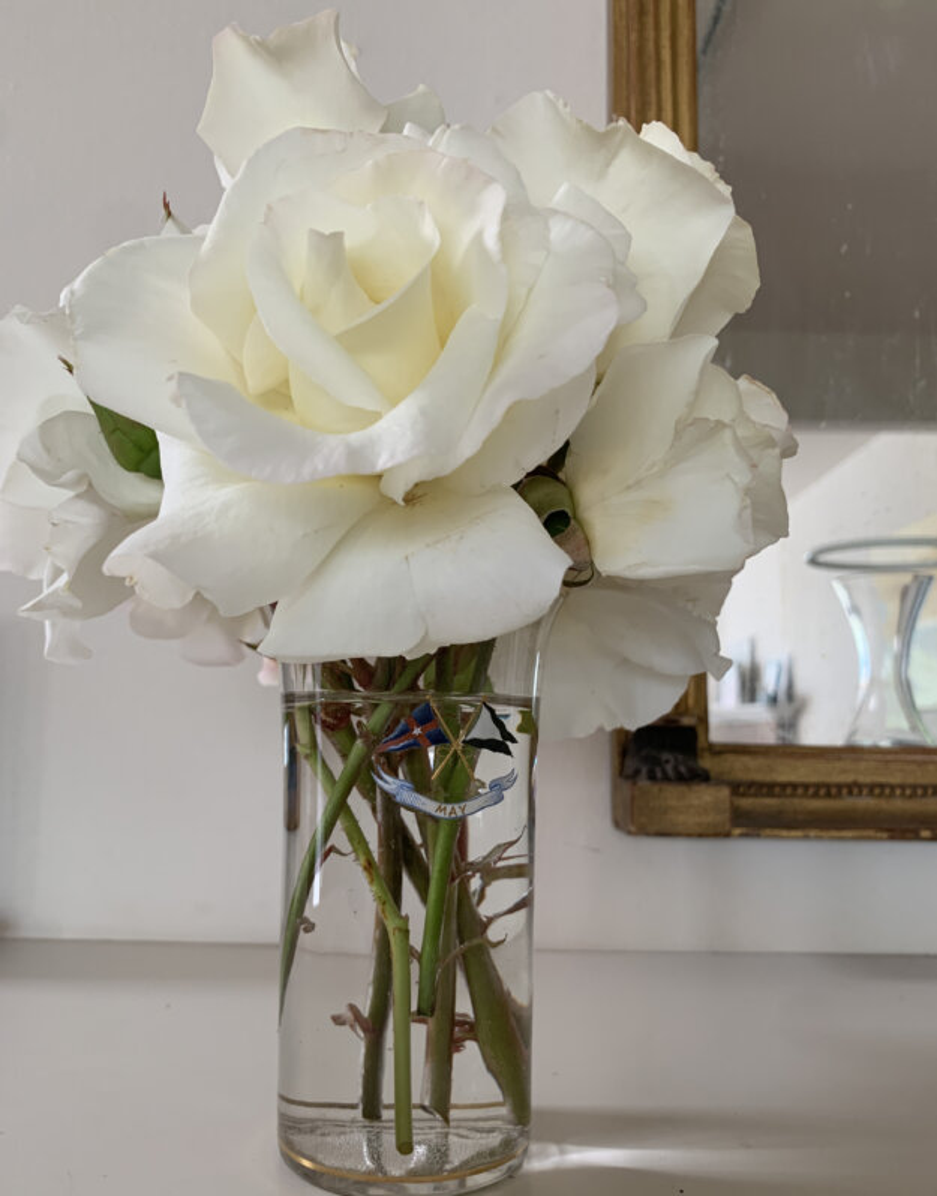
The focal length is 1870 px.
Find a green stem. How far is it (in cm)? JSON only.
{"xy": [441, 846], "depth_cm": 49.3}
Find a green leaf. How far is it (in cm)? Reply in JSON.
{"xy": [129, 442], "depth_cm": 49.1}
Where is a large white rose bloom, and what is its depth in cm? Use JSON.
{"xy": [357, 390], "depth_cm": 43.6}
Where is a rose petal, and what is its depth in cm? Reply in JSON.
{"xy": [350, 450], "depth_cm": 42.1}
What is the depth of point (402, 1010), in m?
0.485
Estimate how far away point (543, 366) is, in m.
0.430
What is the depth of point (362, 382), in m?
0.436
